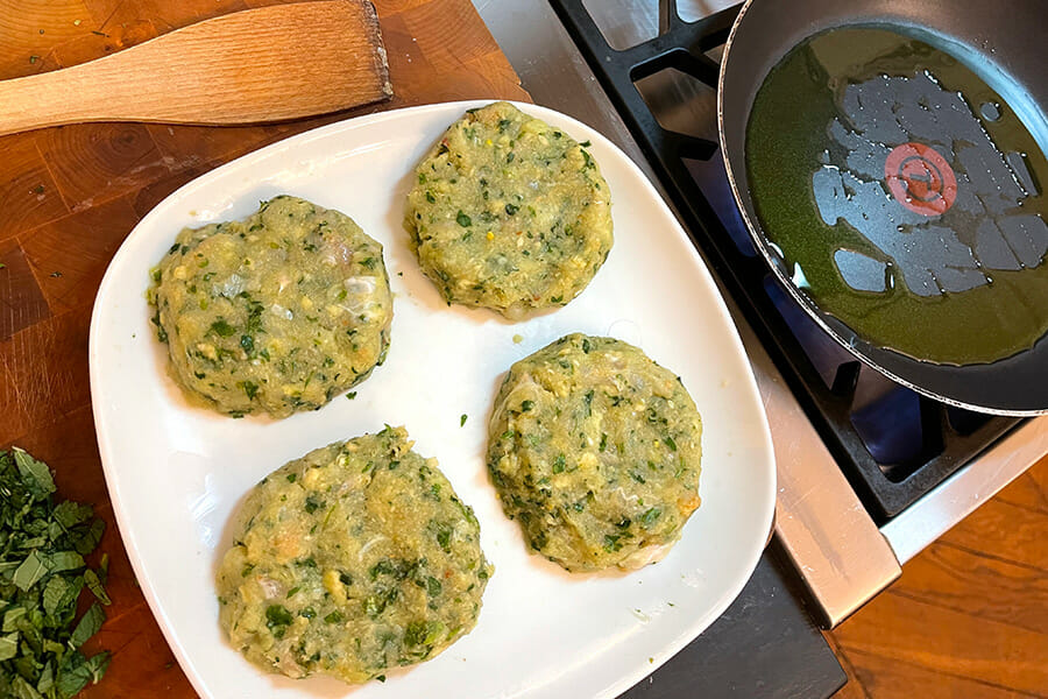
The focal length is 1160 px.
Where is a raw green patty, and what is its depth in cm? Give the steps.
Position in the image: (351, 563)
Endpoints: (220, 619), (472, 512)
Apparent size = sqrt((472 - 220)^2 + (619 - 512)^2) = 274 px
Actual size: about 10.2 cm
Depth = focal length * actual size / apparent size = 1160 * 10.2 / 274 = 43.2 cm
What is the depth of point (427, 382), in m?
0.471
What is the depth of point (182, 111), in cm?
47.4
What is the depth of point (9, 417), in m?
0.450
